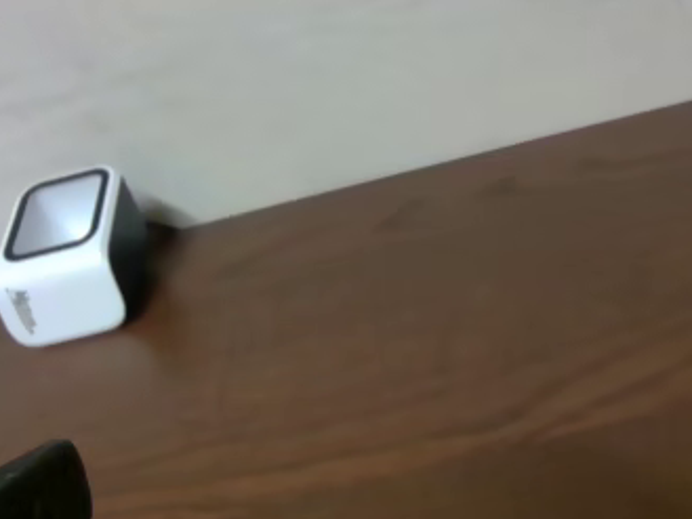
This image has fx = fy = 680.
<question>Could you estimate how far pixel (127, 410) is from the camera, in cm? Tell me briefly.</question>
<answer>The depth of pixel (127, 410) is 43.3 cm.</answer>
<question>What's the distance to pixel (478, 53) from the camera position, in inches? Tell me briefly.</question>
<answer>Measured from the camera, pixel (478, 53) is 22.2 in away.</answer>
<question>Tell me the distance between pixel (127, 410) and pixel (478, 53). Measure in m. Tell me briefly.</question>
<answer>Taking depth into account, pixel (127, 410) and pixel (478, 53) are 0.384 m apart.</answer>
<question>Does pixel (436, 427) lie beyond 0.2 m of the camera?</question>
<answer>yes</answer>
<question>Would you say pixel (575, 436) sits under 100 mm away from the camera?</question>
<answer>no</answer>
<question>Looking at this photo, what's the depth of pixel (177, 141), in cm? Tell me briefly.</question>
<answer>In this image, the depth of pixel (177, 141) is roughly 60.7 cm.</answer>
